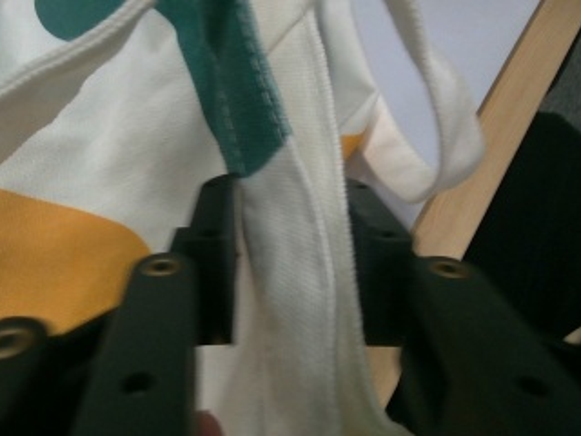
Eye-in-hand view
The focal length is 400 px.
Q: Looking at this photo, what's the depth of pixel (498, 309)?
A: 6.8 cm
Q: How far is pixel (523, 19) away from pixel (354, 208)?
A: 25.2 cm
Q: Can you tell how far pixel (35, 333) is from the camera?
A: 6.0 cm
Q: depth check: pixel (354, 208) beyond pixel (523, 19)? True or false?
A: false
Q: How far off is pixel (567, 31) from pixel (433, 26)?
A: 9.7 cm
